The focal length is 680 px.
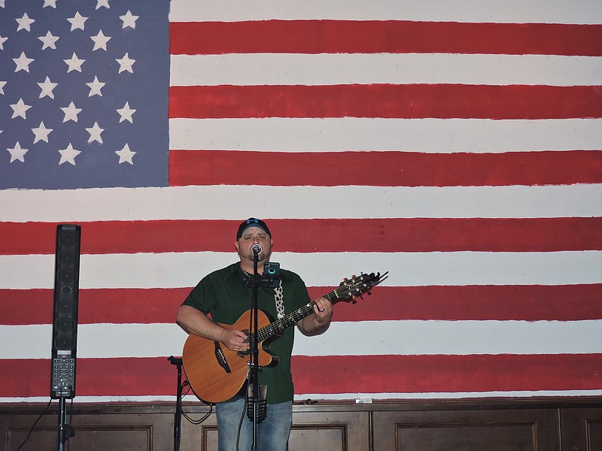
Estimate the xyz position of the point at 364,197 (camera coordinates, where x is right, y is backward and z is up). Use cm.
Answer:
(38, -408, 17)

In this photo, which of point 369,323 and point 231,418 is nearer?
point 231,418

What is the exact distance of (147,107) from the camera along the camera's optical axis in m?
4.16

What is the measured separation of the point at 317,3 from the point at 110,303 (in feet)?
7.30

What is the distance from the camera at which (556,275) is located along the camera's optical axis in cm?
407

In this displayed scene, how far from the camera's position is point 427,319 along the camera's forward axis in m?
4.00

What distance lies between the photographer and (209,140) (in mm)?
4121

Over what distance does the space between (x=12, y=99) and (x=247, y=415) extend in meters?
2.45

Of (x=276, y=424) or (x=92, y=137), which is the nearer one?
(x=276, y=424)

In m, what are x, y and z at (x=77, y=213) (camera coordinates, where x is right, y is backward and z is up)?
(-1.33, -4.06, 0.07)

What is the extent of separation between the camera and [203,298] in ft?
11.4

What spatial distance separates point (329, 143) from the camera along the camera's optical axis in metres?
4.12

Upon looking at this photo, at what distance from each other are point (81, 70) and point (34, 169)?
0.68 m

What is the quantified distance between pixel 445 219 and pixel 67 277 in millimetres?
2168

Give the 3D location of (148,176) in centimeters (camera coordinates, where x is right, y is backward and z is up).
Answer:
(-92, -409, 30)

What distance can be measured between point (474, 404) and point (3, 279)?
9.32 feet

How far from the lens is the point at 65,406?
10.8 feet

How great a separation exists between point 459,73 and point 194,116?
1653 mm

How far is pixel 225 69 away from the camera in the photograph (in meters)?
4.19

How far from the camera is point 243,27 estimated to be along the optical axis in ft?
13.9

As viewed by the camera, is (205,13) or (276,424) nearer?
(276,424)
